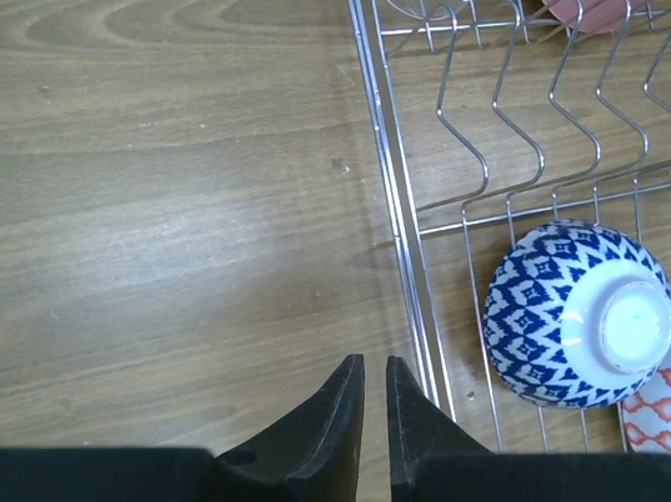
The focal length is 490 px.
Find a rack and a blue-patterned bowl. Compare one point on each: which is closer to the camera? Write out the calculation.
Rack: at (640, 125), depth ≈ 34.0 cm
Blue-patterned bowl: at (580, 315), depth ≈ 24.7 cm
Depths: 24.7 < 34.0
Closer to the camera: blue-patterned bowl
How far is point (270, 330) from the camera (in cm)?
28.1
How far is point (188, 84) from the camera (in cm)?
26.1
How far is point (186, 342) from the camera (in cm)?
26.9
